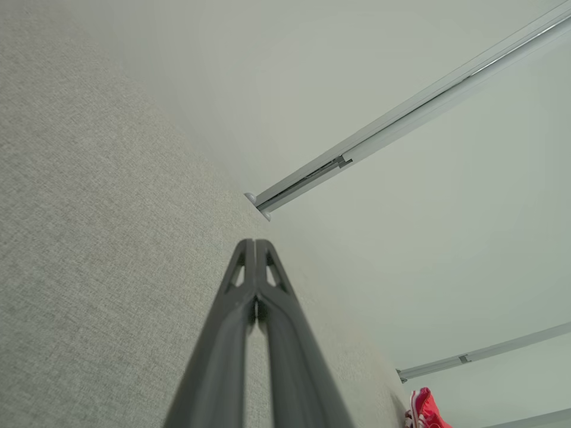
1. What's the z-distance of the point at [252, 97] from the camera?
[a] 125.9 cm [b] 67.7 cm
b
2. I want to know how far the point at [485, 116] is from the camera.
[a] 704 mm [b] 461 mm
a
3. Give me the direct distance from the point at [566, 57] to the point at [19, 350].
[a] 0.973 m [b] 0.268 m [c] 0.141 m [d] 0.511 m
a
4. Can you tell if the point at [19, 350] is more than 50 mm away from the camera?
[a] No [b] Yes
b
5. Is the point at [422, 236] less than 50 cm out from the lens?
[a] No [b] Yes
a
